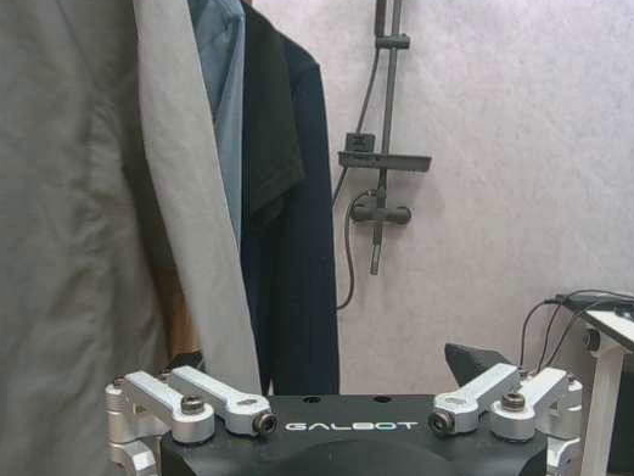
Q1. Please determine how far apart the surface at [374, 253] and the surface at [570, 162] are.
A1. 66 cm

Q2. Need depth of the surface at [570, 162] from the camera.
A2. 147 cm

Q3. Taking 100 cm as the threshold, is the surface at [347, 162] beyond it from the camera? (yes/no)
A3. Yes

